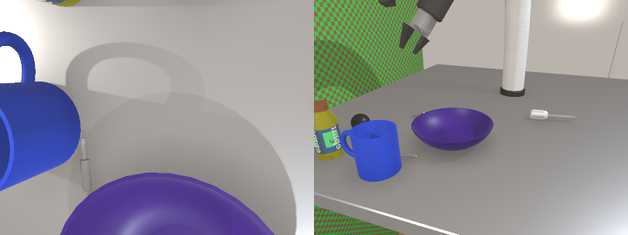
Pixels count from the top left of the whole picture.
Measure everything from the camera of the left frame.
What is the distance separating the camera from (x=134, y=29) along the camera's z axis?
0.287 metres

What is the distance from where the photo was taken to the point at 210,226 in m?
0.282

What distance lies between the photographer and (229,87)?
0.269 m

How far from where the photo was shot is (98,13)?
11.59 inches

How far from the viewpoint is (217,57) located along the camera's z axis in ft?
0.884

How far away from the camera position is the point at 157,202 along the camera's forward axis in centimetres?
28.7

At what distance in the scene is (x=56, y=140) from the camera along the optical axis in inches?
11.05

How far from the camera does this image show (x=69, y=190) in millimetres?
323

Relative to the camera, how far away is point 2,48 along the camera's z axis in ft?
1.071
